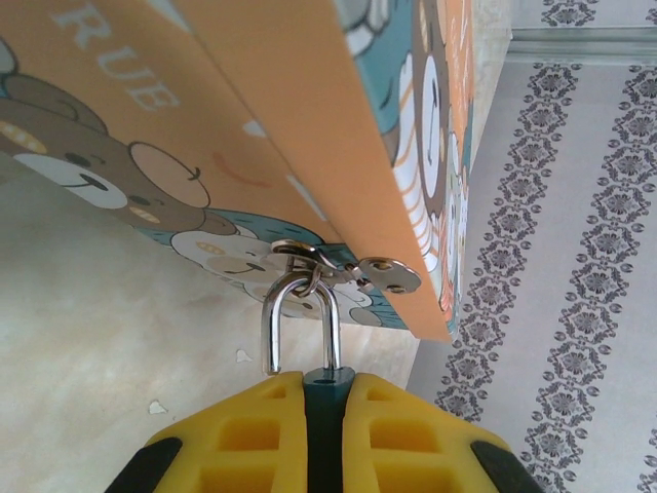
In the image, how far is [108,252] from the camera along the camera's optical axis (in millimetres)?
128

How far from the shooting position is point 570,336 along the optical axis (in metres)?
0.58

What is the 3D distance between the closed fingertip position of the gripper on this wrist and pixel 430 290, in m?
0.04

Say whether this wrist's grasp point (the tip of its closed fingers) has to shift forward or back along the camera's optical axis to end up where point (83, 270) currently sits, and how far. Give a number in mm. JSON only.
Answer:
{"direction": "forward", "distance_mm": 29}

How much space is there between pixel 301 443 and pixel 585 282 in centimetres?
64.7

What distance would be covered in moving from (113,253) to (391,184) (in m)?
0.11

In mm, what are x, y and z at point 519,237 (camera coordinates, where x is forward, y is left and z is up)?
(630, -311, 19)

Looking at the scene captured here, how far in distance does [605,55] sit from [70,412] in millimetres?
795

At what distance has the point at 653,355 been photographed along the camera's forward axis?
0.53 meters

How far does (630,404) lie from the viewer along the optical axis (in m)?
0.53

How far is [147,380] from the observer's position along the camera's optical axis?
15.6 centimetres

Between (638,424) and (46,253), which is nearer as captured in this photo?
(46,253)

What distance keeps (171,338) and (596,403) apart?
61.1cm

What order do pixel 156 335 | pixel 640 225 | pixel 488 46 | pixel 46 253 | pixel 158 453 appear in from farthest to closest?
pixel 640 225 → pixel 488 46 → pixel 156 335 → pixel 46 253 → pixel 158 453

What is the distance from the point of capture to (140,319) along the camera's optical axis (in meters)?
0.15

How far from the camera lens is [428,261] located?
0.08 m

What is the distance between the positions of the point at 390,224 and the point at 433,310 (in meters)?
0.06

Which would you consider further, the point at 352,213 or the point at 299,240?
the point at 299,240

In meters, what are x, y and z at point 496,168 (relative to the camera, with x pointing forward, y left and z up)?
(0.663, -0.288, 0.133)

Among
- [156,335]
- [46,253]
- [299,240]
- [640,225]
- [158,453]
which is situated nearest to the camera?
[158,453]

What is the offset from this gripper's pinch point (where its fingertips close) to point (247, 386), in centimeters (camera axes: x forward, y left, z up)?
(12.6, 4.1, -4.0)

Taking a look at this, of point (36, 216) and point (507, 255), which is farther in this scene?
point (507, 255)

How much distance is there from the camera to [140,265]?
140mm

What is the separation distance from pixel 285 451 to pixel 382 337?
374mm

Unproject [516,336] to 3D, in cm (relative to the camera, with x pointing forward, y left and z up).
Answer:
(60.6, -29.5, -13.0)

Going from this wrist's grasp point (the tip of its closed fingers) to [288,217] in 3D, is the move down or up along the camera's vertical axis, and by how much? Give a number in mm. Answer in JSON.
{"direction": "up", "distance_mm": 40}

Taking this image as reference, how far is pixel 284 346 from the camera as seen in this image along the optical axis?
9.63 inches
